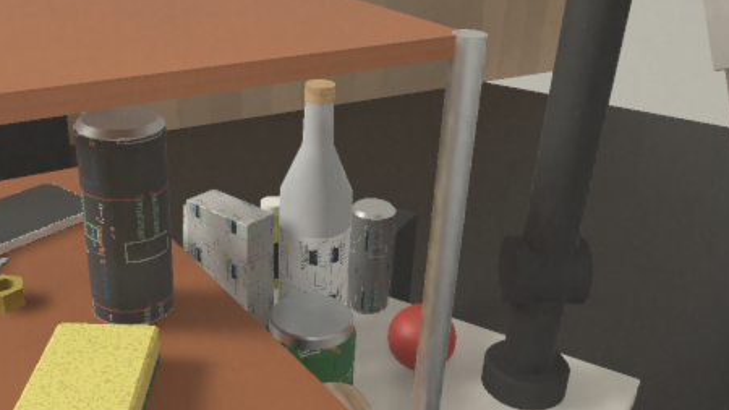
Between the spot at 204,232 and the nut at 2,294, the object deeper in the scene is the spot at 204,232.
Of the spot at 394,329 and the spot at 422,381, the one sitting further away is the spot at 394,329.
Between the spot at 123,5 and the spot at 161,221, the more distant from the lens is the spot at 161,221.
